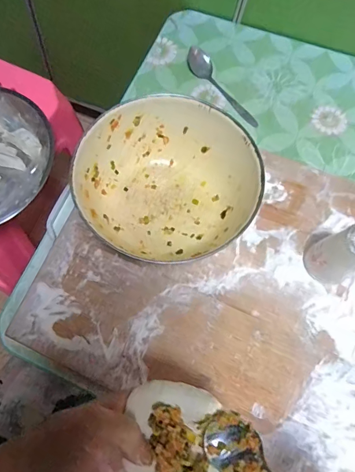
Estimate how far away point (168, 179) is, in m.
0.41
